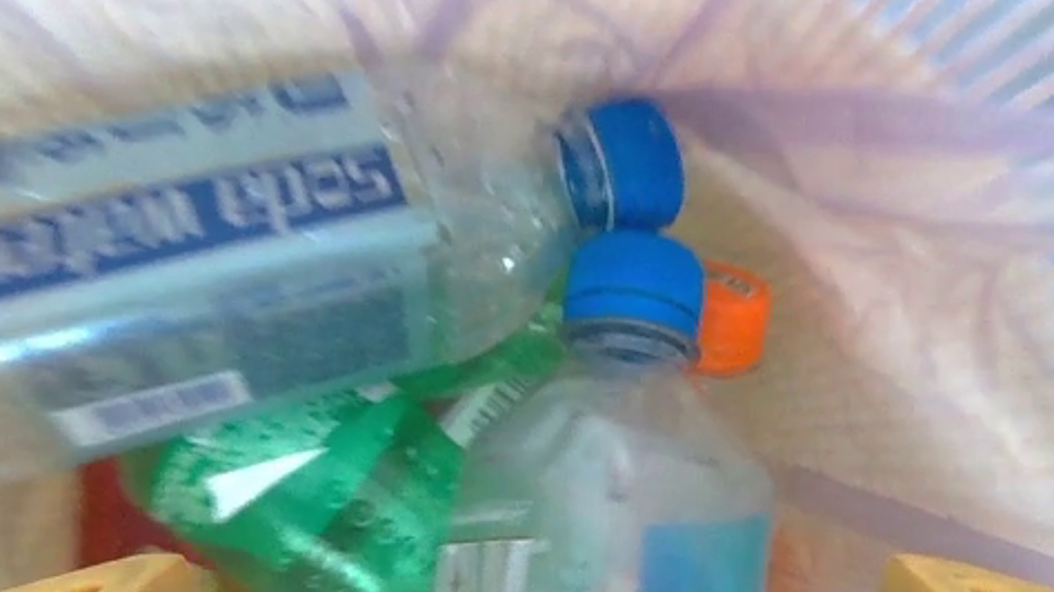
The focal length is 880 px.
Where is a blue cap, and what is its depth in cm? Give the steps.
Location: (630, 274)
Edge pixels: (570, 272), (700, 290)
Span in the image = sqrt((700 - 570)^2 + (290 - 272)^2) = 131 px
Physical span ≈ 2.7 cm
Depth = focal length * physical span / span in the image = 880 * 2.7 / 131 = 18.1 cm
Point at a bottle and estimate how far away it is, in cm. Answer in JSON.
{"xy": [130, 279], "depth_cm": 15.3}
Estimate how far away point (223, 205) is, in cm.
16.2
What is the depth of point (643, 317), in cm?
17.7
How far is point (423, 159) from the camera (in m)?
0.177
